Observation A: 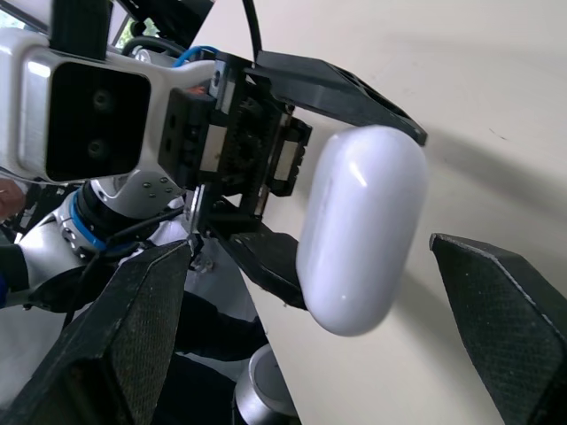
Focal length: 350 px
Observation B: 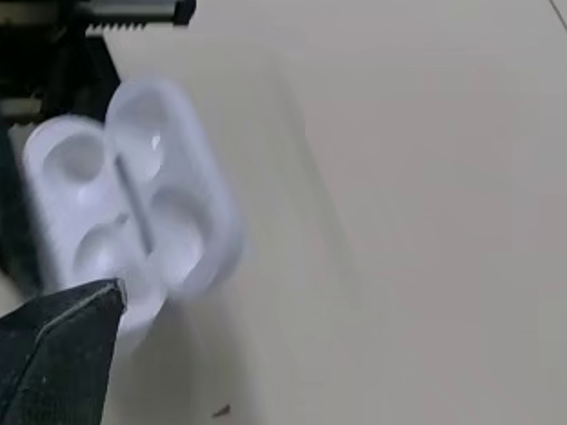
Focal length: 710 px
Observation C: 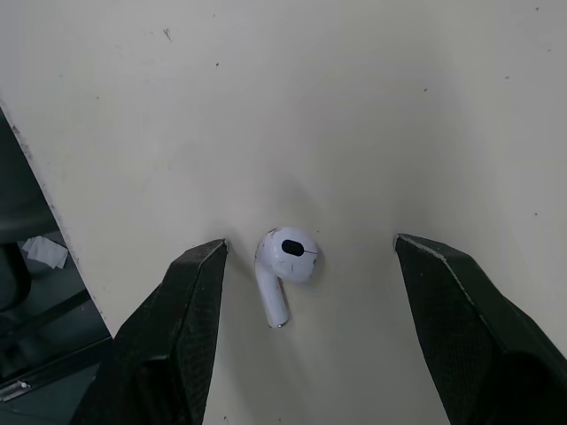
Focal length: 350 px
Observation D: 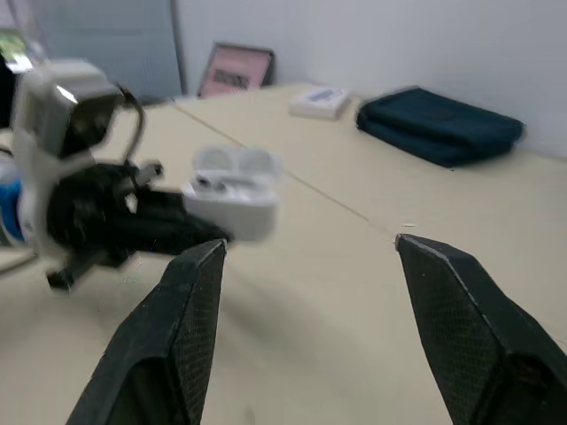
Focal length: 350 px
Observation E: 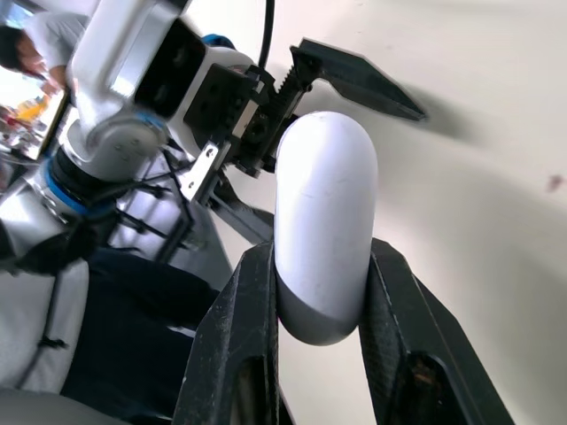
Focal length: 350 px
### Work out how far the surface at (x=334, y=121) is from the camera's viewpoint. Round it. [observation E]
7 cm

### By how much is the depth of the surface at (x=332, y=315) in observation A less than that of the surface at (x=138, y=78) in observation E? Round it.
5 cm

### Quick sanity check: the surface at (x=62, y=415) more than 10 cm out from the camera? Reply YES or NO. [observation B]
NO

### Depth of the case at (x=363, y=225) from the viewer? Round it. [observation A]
7 cm

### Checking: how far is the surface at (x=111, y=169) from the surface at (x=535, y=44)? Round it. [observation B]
29 cm

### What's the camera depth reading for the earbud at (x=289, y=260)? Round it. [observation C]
10 cm

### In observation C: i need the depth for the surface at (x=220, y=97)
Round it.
10 cm

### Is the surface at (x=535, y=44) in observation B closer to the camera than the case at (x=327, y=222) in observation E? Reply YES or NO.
NO

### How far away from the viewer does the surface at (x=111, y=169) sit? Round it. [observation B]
17 cm

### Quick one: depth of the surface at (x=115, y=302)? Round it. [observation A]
6 cm

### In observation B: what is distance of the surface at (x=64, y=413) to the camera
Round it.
8 cm

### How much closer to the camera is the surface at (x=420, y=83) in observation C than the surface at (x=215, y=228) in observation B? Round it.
6 cm

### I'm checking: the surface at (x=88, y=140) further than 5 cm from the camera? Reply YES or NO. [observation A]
YES

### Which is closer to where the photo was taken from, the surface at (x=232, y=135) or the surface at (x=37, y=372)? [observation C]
the surface at (x=232, y=135)

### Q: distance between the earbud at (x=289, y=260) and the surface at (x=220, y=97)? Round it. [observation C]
5 cm

